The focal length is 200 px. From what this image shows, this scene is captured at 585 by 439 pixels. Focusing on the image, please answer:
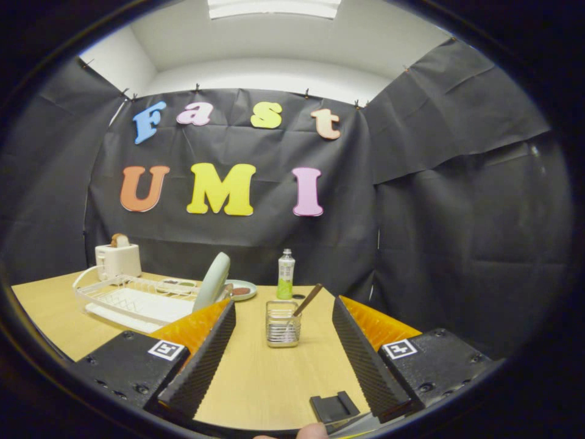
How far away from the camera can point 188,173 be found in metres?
0.949

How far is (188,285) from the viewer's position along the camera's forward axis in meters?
0.699

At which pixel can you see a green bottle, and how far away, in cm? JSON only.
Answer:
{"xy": [286, 275], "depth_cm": 68.9}

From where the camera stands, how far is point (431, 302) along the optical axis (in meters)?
0.594

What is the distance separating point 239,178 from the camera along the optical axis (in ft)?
3.344

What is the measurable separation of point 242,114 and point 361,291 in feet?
4.705

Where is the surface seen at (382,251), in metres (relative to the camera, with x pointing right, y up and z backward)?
(0.509, -0.204, -1.015)

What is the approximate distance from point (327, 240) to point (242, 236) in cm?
45.8

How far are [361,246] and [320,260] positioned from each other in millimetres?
255

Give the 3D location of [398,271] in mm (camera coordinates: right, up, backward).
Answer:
(537, -293, -856)

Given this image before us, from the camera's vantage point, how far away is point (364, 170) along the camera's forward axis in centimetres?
113.4

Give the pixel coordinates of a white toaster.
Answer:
(118, 259)

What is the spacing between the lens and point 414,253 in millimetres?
771

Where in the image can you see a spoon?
(308, 300)

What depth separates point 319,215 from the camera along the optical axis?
3.531 ft

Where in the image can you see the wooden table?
(267, 378)

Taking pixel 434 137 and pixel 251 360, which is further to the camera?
pixel 434 137

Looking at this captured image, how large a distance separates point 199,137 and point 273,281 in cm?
103.8

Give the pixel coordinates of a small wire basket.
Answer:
(283, 324)

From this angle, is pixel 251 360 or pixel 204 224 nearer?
pixel 251 360

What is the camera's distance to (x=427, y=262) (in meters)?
0.680

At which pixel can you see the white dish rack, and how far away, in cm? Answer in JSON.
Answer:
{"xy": [133, 299], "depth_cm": 39.4}

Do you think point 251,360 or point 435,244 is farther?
point 435,244
